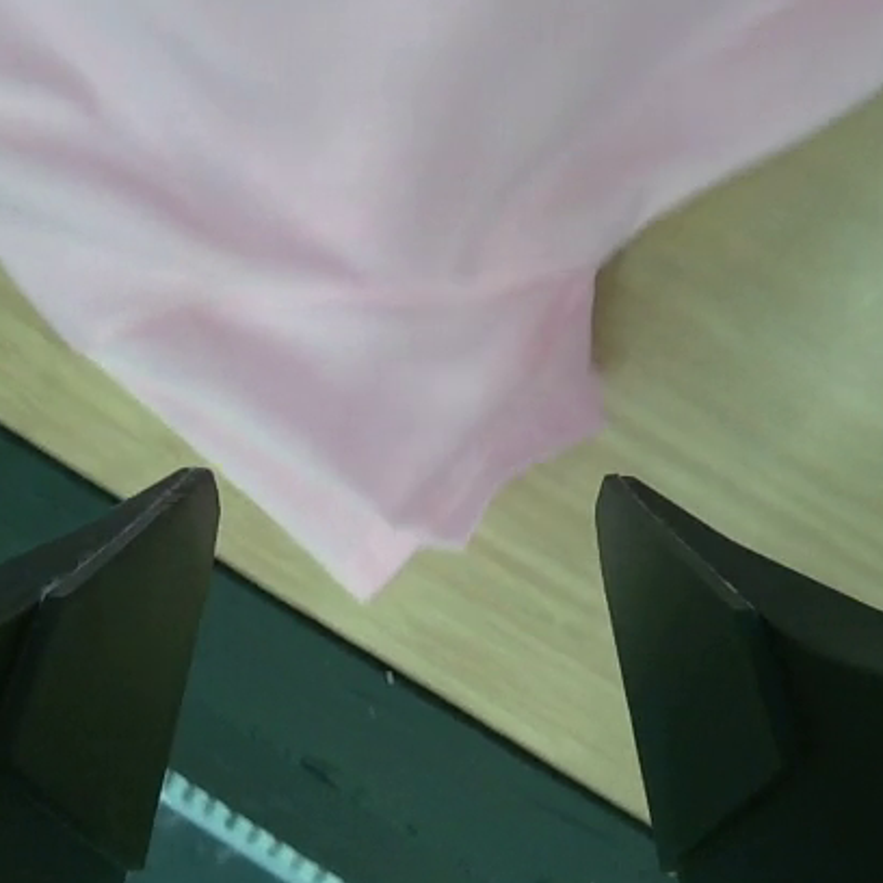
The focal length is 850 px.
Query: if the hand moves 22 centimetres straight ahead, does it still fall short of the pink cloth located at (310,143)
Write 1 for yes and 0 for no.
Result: 0
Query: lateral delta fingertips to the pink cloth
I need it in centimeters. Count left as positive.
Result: +2.9
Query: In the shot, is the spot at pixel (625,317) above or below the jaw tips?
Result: above
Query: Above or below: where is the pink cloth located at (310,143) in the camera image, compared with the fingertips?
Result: above
